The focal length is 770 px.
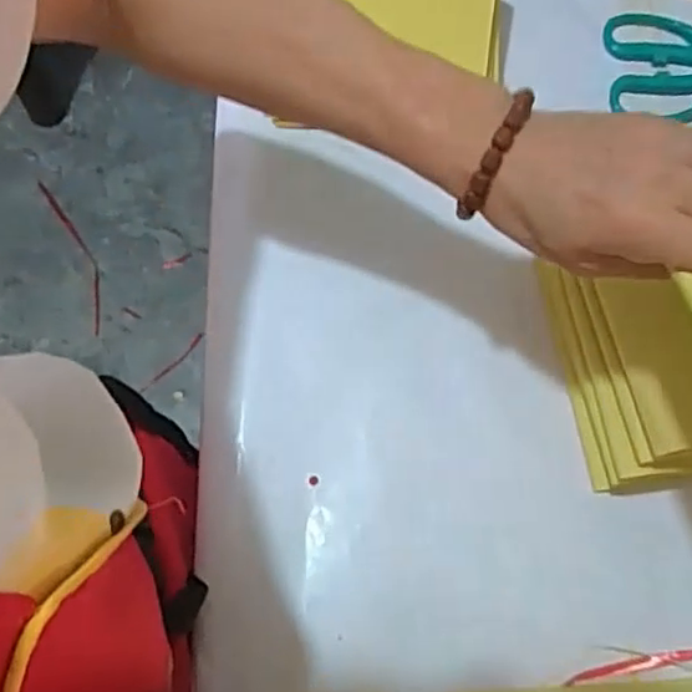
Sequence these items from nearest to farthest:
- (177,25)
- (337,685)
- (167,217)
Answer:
(177,25) < (337,685) < (167,217)

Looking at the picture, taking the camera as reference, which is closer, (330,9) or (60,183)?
(330,9)

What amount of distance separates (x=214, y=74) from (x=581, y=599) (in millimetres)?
333

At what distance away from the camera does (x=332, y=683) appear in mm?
411

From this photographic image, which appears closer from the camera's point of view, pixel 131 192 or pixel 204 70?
pixel 204 70

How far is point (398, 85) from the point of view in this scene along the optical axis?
310 millimetres

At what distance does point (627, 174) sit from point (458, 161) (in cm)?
6.7

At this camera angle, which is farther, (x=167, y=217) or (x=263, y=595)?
(x=167, y=217)

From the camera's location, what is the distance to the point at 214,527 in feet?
1.47

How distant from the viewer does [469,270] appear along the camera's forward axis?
483 mm

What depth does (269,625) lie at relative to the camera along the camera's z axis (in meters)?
0.43

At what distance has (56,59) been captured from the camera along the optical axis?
1.50m

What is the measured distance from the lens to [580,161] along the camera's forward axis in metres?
0.29

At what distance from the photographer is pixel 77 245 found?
1.46 m

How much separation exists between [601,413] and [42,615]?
317mm

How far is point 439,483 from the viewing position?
1.472ft

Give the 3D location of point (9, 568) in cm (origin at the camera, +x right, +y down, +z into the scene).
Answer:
(-7.8, 5.1, 18.6)

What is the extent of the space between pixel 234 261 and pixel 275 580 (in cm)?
19.0

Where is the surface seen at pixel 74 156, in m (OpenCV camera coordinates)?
(-0.543, -0.383, 1.515)

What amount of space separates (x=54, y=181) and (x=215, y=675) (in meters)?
1.28

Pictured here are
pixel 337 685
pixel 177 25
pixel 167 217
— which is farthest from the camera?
pixel 167 217

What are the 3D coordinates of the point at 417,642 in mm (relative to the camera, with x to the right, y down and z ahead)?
(38, 155, 420)
